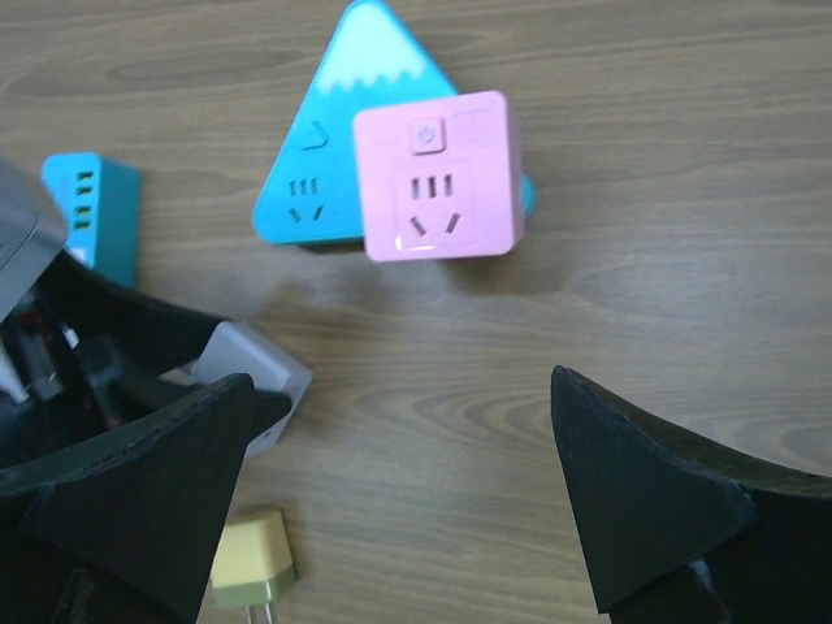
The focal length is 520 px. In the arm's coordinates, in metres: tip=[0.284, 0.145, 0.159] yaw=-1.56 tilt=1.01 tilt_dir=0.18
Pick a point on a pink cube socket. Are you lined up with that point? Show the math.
Pink cube socket: pixel (440, 168)
Spot straight below the gripper: (476, 379)
Gap right in the picture ≈ 0.005 m, ignoring height (the point only appears left of the landing spot because of the viewpoint)
Gap up in the picture ≈ 0.079 m
Picture right, in the arm's axes = (cos(yaw), sin(yaw)) = (cos(-1.56), sin(-1.56)) = (0.011, -1.000)
Picture up, in the arm's axes = (-sin(yaw), cos(yaw)) = (1.000, 0.011)
Move = gap right * picture right + gap up * picture up = 0.005 * (0.011, -1.000) + 0.079 * (1.000, 0.011) = (0.079, -0.004) m
New position = tip + move = (0.284, 0.145) + (0.079, -0.004) = (0.363, 0.141) m
Distance to move = sqrt(0.079^2 + (-0.004)^2) = 0.079 m
Lined up (within 0.02 m)? 0.079 >= 0.02, so no
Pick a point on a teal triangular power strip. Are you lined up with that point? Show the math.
Teal triangular power strip: pixel (373, 65)
Spot straight below the gripper: (476, 379)
Gap right in the picture ≈ -0.037 m
Gap up in the picture ≈ 0.153 m
Picture right, in the arm's axes = (cos(yaw), sin(yaw)) = (cos(-1.56), sin(-1.56)) = (0.011, -1.000)
Picture up, in the arm's axes = (-sin(yaw), cos(yaw)) = (1.000, 0.011)
Move = gap right * picture right + gap up * picture up = -0.037 * (0.011, -1.000) + 0.153 * (1.000, 0.011) = (0.153, 0.039) m
New position = tip + move = (0.284, 0.145) + (0.153, 0.039) = (0.437, 0.184) m
Distance to move = sqrt(0.153^2 + 0.039^2) = 0.158 m
Lined up (within 0.02 m)? 0.158 >= 0.02, so no
